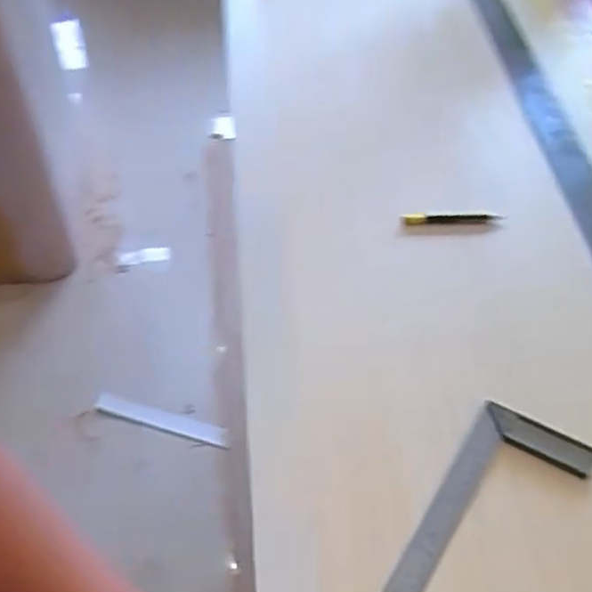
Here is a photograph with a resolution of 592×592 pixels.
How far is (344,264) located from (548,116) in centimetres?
106.1

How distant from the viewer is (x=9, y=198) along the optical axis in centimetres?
163.6

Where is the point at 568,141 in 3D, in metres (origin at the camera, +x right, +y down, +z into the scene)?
(0.324, -0.176, 0.879)

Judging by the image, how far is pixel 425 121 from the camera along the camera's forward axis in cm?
156.7

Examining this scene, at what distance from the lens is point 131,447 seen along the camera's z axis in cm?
148.6

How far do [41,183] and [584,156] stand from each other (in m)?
1.201

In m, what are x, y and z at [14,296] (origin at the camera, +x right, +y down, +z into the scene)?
(-0.737, 0.012, 1.804)

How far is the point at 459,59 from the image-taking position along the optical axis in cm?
135.8

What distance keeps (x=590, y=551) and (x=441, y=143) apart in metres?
1.195

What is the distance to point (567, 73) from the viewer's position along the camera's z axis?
97.4 cm

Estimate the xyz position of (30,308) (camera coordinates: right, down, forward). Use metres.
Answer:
(-0.710, 0.046, 1.839)

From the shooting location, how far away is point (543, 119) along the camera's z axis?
93.7cm

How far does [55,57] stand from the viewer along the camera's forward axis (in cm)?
267.8

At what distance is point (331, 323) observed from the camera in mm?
2082

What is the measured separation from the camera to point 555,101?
0.922 metres

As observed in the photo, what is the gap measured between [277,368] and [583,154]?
141.1cm
